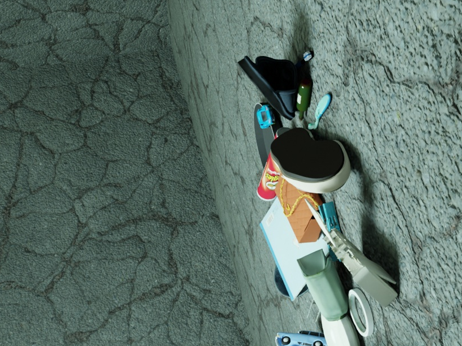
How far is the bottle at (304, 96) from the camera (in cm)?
103.2
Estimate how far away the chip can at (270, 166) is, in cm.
123.5
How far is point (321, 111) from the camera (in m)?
0.962
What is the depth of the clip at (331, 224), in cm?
106.2
